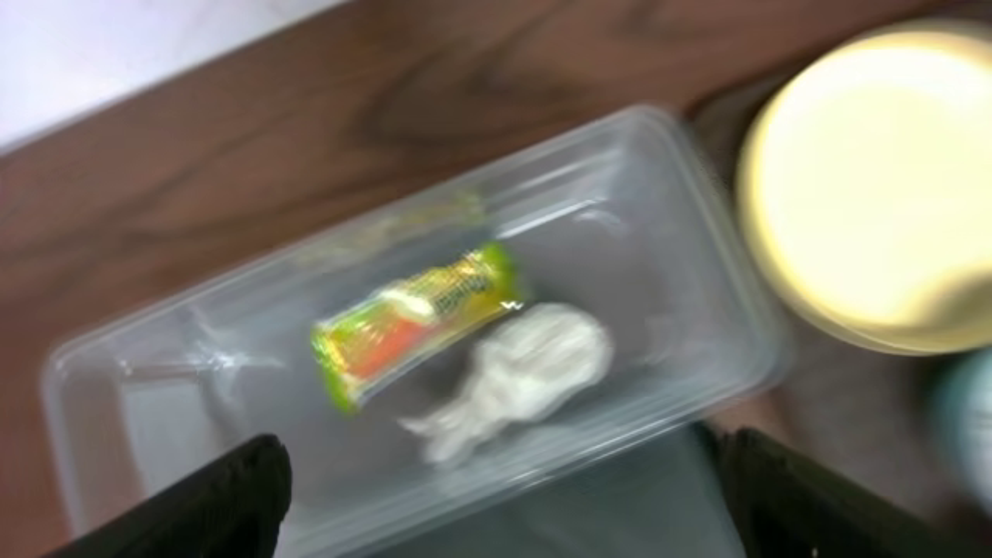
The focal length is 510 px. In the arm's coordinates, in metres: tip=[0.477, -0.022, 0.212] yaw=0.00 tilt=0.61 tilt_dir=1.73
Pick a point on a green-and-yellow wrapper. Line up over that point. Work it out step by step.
Green-and-yellow wrapper: pixel (425, 310)
Where the gripper would land: (535, 391)
Error right in the image ≈ -0.067 m
Error up in the image ≈ 0.046 m
Image right, in the arm's axes = (cos(yaw), sin(yaw)) = (cos(0.00), sin(0.00)) = (1.000, 0.000)
Image up, in the arm's axes = (-sin(yaw), cos(yaw)) = (0.000, 1.000)
Move = error right × image right + error up × image up = -0.067 × (1.000, 0.000) + 0.046 × (0.000, 1.000) = (-0.067, 0.046) m
New position = tip + move = (0.477, -0.022) + (-0.067, 0.046) = (0.410, 0.024) m
Length of the move = √((-0.067)² + 0.046²) = 0.081 m
Lined up before moving (within 0.02 m)? 0.081 ≥ 0.02, so no
